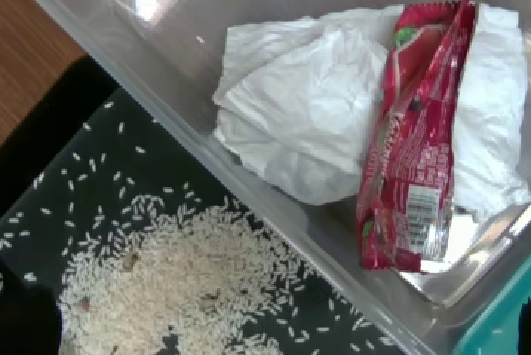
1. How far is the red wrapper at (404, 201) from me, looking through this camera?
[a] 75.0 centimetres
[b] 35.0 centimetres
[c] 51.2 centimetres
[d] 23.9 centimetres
[d] 23.9 centimetres
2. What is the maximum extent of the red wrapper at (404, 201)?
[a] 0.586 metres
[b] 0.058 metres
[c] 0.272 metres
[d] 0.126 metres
[d] 0.126 metres
